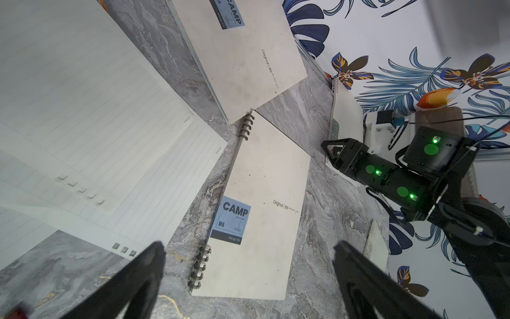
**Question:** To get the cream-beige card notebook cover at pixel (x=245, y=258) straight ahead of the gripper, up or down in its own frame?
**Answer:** down

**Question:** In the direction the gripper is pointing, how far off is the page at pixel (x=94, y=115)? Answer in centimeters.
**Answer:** roughly 12.0 centimeters

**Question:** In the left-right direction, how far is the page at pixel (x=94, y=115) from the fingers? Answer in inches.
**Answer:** 6.5 inches left

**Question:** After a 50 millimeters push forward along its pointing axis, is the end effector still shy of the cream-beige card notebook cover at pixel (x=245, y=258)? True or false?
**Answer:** true

